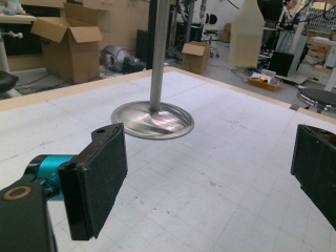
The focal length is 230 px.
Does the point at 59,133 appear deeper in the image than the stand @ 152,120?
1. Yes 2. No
2. No
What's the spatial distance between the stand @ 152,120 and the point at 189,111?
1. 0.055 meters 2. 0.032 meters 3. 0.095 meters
3. 0.095 meters
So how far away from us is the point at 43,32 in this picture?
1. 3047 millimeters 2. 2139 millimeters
2. 2139 millimeters
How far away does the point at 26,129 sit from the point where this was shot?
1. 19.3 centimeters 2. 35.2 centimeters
2. 35.2 centimeters
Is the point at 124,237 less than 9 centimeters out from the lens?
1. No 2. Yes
1. No
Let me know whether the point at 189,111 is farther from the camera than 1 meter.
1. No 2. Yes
1. No
